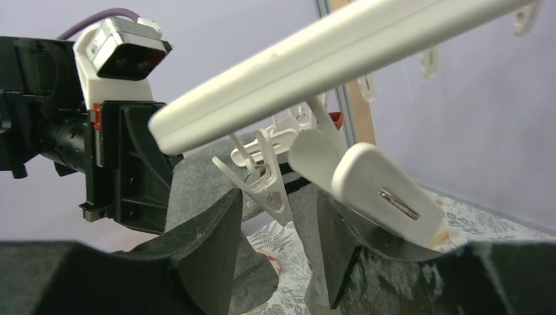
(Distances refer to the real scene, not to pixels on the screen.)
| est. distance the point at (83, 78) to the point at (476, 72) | 60.1 centimetres. |
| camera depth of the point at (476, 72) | 51.6 centimetres. |
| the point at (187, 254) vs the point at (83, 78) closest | The point at (187, 254). |
